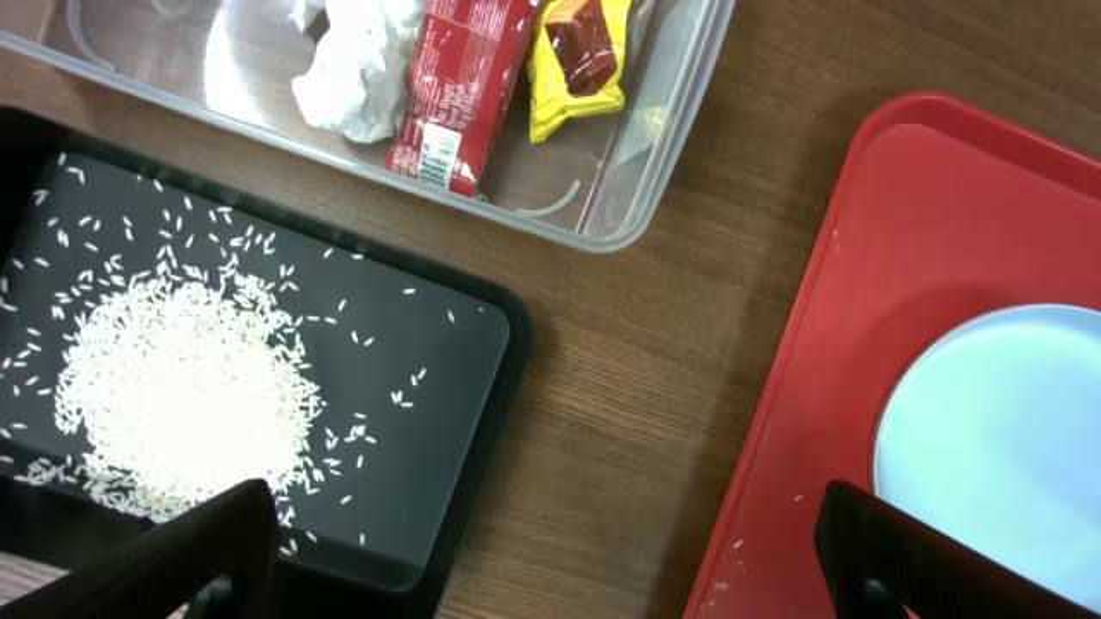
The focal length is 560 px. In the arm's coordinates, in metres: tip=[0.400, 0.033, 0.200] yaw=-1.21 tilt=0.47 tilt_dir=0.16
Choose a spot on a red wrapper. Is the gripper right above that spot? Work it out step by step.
Red wrapper: at (472, 49)
Spot straight below the gripper: (512, 374)
Error right in the picture ≈ -0.021 m
Error up in the picture ≈ 0.151 m
Picture right, in the arm's axes = (cos(yaw), sin(yaw)) = (cos(-1.21), sin(-1.21)) = (0.353, -0.936)
Picture up, in the arm's axes = (-sin(yaw), cos(yaw)) = (0.936, 0.353)
Move = error right × picture right + error up × picture up = -0.021 × (0.353, -0.936) + 0.151 × (0.936, 0.353) = (0.134, 0.073) m
New position = tip + move = (0.400, 0.033) + (0.134, 0.073) = (0.534, 0.106) m
Length of the move = √(0.134² + 0.073²) = 0.153 m
Lined up (within 0.02 m)? 0.153 ≥ 0.02, so no
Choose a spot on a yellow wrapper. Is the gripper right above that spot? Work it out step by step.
Yellow wrapper: at (578, 52)
Spot straight below the gripper: (512, 374)
Error right in the picture ≈ 0.028 m
Error up in the picture ≈ 0.155 m
Picture right, in the arm's axes = (cos(yaw), sin(yaw)) = (cos(-1.21), sin(-1.21)) = (0.353, -0.936)
Picture up, in the arm's axes = (-sin(yaw), cos(yaw)) = (0.936, 0.353)
Move = error right × picture right + error up × picture up = 0.028 × (0.353, -0.936) + 0.155 × (0.936, 0.353) = (0.155, 0.029) m
New position = tip + move = (0.400, 0.033) + (0.155, 0.029) = (0.555, 0.062) m
Length of the move = √(0.155² + 0.029²) = 0.158 m
Lined up (within 0.02 m)? 0.158 ≥ 0.02, so no
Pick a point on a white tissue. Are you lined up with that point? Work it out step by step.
White tissue: at (350, 91)
Spot straight below the gripper: (512, 374)
Error right in the picture ≈ -0.073 m
Error up in the picture ≈ 0.128 m
Picture right, in the arm's axes = (cos(yaw), sin(yaw)) = (cos(-1.21), sin(-1.21)) = (0.353, -0.936)
Picture up, in the arm's axes = (-sin(yaw), cos(yaw)) = (0.936, 0.353)
Move = error right × picture right + error up × picture up = -0.073 × (0.353, -0.936) + 0.128 × (0.936, 0.353) = (0.094, 0.114) m
New position = tip + move = (0.400, 0.033) + (0.094, 0.114) = (0.494, 0.147) m
Length of the move = √(0.094² + 0.114²) = 0.148 m
Lined up (within 0.02 m)? 0.148 ≥ 0.02, so no
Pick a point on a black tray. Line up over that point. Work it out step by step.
Black tray: at (338, 582)
Spot straight below the gripper: (512, 374)
Error right in the picture ≈ -0.090 m
Error up in the picture ≈ -0.109 m
Picture right, in the arm's axes = (cos(yaw), sin(yaw)) = (cos(-1.21), sin(-1.21)) = (0.353, -0.936)
Picture up, in the arm's axes = (-sin(yaw), cos(yaw)) = (0.936, 0.353)
Move = error right × picture right + error up × picture up = -0.090 × (0.353, -0.936) + (-0.109) × (0.936, 0.353) = (-0.134, 0.046) m
New position = tip + move = (0.400, 0.033) + (-0.134, 0.046) = (0.266, 0.079) m
Length of the move = √((-0.134)² + 0.046²) = 0.142 m
Lined up already (within 0.02 m)? 0.142 ≥ 0.02, so no
